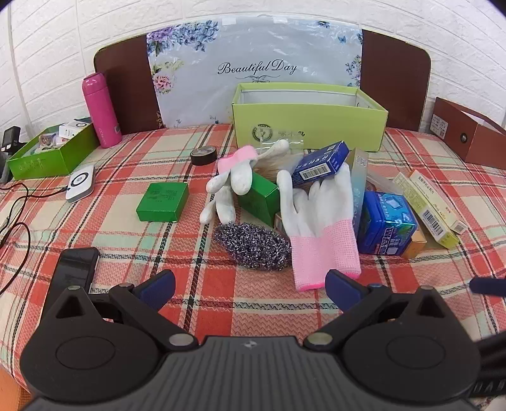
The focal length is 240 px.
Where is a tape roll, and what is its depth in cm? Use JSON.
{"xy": [204, 156], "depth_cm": 37.8}
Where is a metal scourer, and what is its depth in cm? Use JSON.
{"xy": [253, 242], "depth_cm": 22.7}
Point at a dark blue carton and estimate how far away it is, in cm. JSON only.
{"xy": [319, 163], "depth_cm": 25.3}
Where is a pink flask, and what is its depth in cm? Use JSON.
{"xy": [102, 109], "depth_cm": 44.4}
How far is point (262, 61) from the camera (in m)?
0.434
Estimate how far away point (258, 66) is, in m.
0.442
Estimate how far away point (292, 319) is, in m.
0.197
